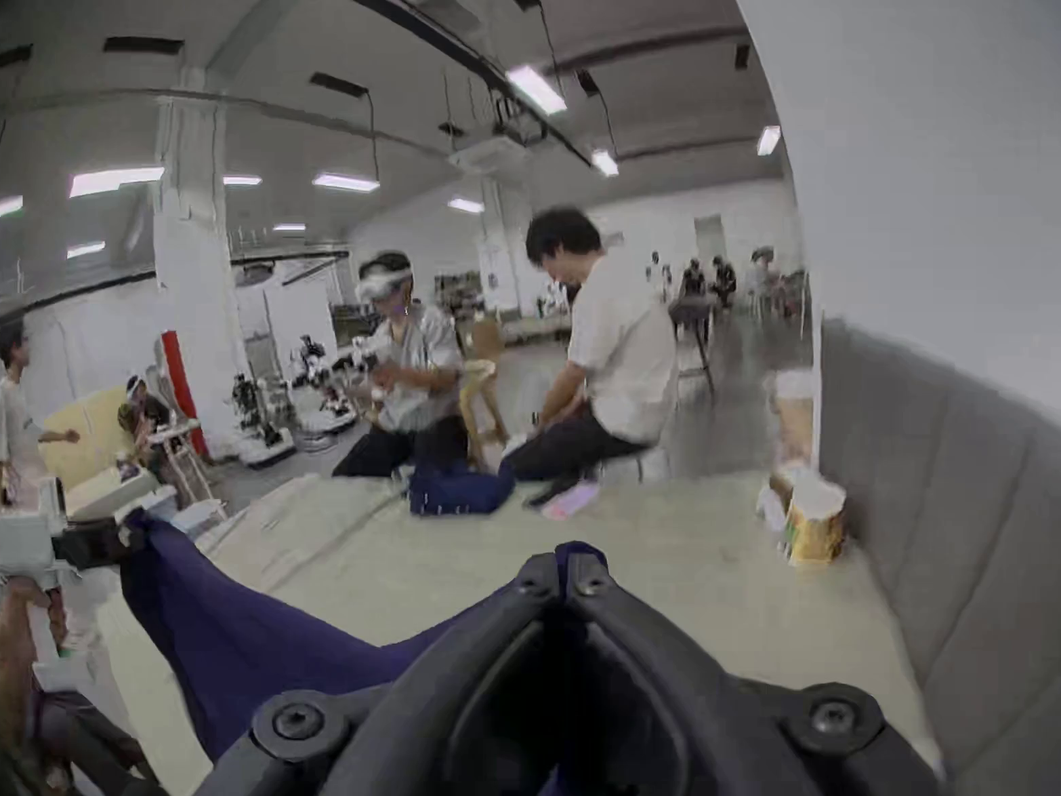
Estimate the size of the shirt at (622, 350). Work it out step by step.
Actual size ~ 51.8 cm
Endpoints: (622, 264), (622, 438)
Apparent size = 438 - 264 = 174 px
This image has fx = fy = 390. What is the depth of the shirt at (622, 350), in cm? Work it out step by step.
Depth = focal length * actual size / apparent size = 390 * 51.8 / 174 = 116.1 cm
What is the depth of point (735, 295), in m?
7.777
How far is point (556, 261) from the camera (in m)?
1.172
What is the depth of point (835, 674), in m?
0.343
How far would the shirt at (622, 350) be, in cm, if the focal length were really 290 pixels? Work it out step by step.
Depth = focal length * actual size / apparent size = 290 * 51.8 / 174 = 86.3 cm
